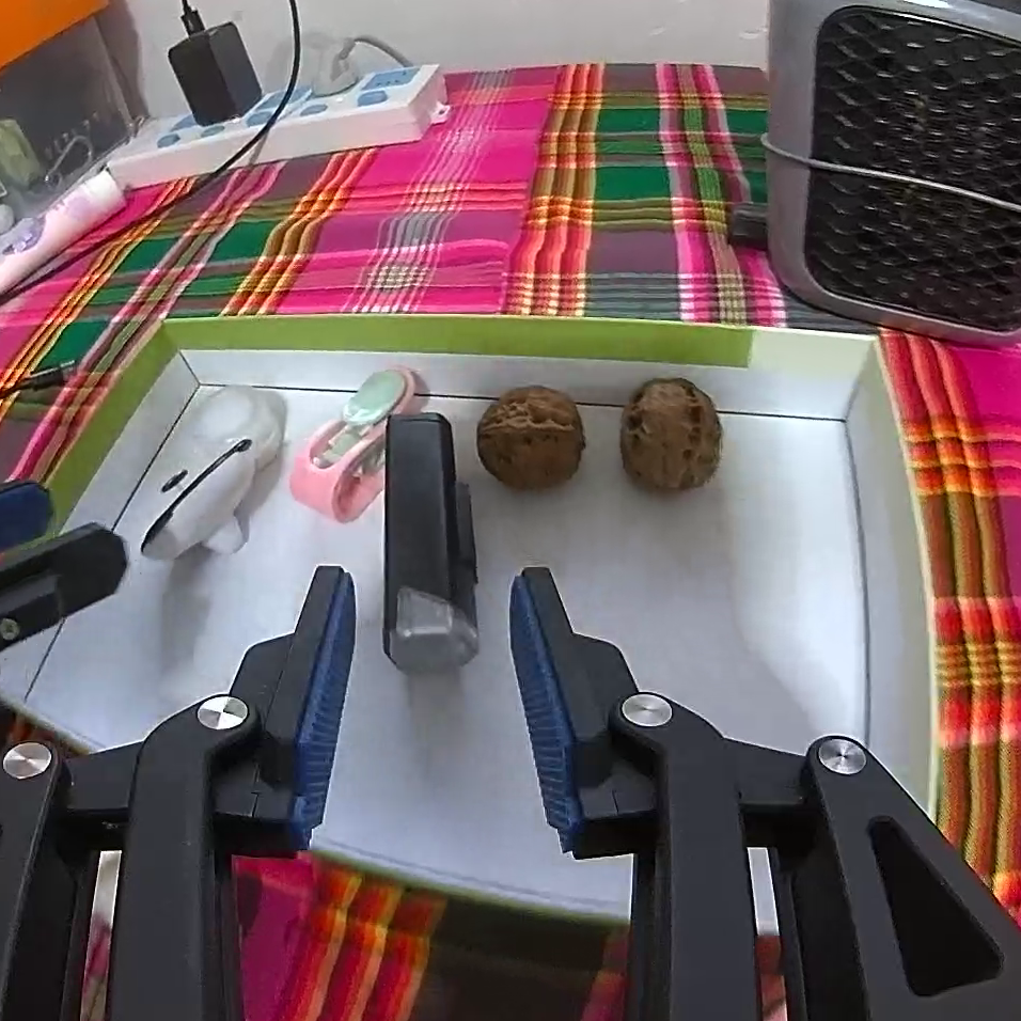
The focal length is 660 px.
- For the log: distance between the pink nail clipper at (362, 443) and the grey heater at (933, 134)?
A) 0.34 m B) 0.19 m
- B)
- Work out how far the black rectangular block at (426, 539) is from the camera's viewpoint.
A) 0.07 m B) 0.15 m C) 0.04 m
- B)
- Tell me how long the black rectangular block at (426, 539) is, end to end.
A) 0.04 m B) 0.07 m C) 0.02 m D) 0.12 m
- B)
